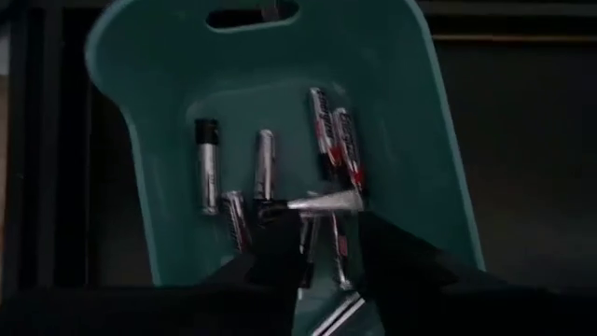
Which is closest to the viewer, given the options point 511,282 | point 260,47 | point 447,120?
point 447,120

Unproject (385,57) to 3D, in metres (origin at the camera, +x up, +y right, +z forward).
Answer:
(0.043, 0.032, 0.115)

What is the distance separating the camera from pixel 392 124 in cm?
12.3

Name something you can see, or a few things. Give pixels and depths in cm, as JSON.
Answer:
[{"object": "teal rectangular tray", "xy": [122, 84], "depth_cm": 10.3}, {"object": "silver kind", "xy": [264, 163], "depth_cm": 14.0}]

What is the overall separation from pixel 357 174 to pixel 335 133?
2.2 centimetres

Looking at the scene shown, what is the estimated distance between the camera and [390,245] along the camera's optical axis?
77mm

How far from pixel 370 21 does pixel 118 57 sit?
3.47 inches

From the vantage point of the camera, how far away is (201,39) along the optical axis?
11.5 cm

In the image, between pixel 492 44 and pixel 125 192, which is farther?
pixel 492 44

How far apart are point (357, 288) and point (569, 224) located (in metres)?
0.122

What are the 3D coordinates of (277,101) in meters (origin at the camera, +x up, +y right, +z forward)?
(0.034, -0.011, 0.147)

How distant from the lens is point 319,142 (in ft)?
0.466

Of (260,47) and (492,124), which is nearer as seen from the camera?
(260,47)

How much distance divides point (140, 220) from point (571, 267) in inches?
8.66

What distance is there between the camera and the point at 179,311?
35mm

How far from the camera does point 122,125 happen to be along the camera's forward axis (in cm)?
14.3

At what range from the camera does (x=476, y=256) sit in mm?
91

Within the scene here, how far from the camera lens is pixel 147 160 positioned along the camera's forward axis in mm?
114
